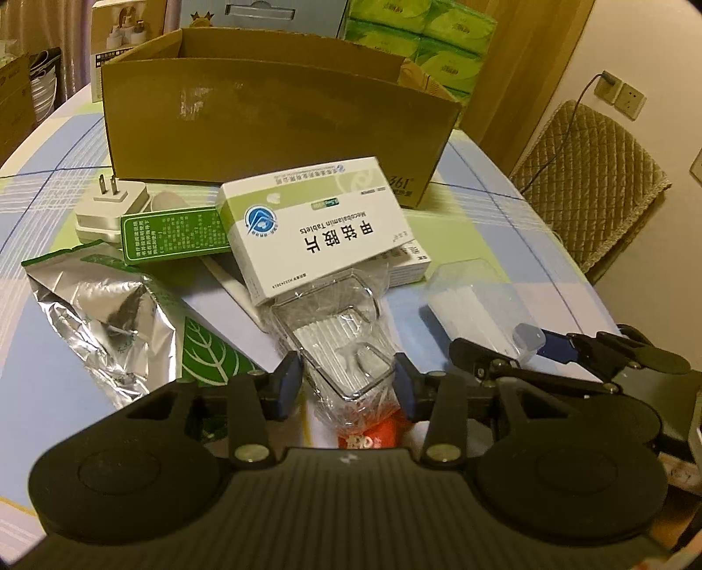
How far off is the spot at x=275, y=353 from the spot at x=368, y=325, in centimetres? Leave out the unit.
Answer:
6.6
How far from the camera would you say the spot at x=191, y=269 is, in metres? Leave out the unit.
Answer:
0.222
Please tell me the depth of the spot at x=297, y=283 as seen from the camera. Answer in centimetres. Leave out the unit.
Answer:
17.5
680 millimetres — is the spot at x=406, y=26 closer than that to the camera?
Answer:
yes
